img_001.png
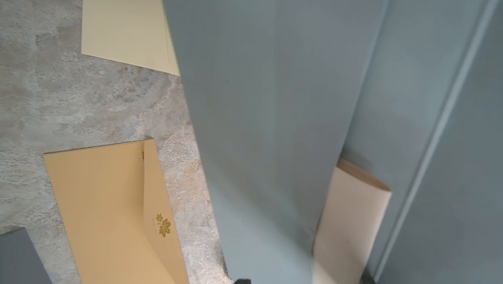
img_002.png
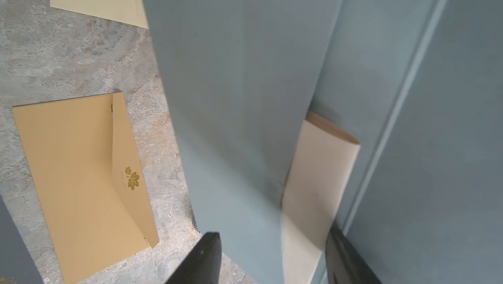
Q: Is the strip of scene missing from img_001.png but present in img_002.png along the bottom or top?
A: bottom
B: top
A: A
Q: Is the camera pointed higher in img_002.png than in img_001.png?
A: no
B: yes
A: A
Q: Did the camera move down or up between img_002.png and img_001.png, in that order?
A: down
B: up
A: B
